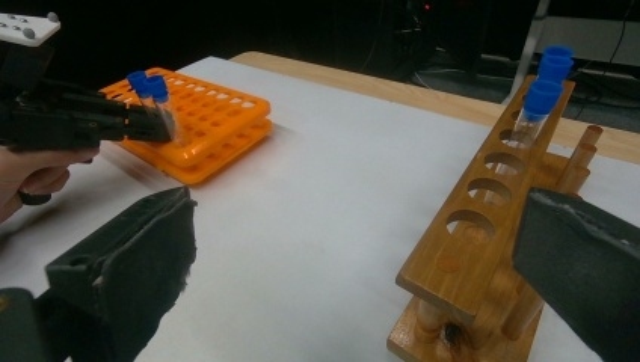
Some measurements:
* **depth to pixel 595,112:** 1.434 m
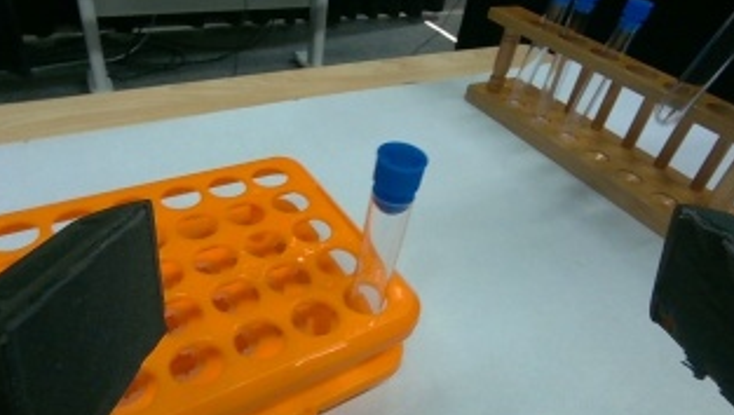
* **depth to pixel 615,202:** 0.371 m
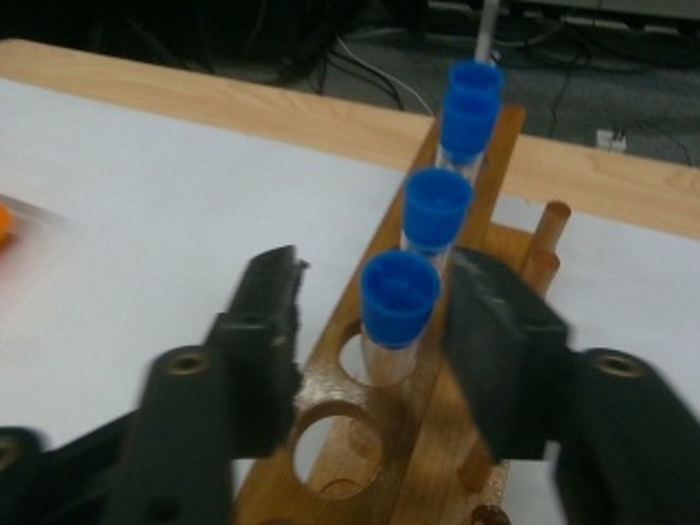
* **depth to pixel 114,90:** 0.438 m
